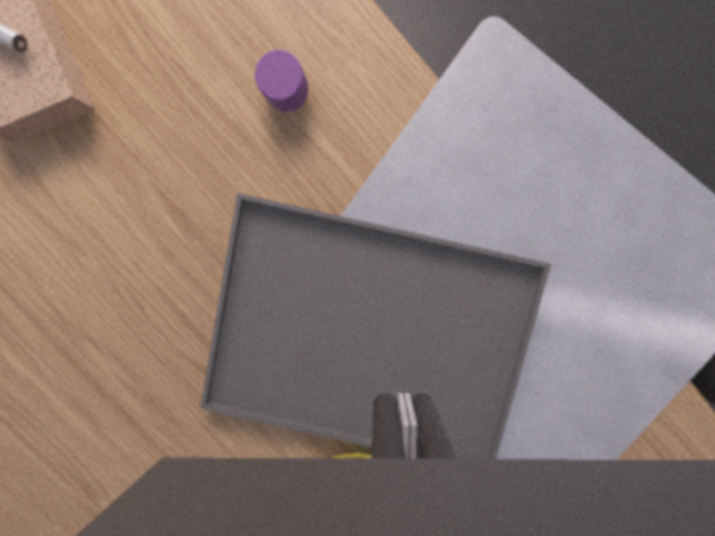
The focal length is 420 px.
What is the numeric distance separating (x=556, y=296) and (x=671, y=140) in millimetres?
1148

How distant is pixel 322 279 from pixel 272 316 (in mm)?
58

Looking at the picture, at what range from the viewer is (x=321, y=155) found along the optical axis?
38.8 centimetres

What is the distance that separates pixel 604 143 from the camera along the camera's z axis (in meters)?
0.370

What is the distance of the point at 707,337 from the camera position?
1.198 ft

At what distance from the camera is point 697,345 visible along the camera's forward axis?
36.6 cm

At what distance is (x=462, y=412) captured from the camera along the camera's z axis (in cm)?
37.8

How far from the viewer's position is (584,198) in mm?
371

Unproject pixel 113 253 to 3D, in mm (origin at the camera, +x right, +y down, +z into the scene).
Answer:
(-227, -11, 403)

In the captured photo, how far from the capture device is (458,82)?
0.378 meters

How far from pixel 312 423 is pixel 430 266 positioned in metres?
0.187

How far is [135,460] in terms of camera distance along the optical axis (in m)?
0.405

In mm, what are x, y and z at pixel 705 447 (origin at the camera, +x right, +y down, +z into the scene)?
(331, 170, 367)
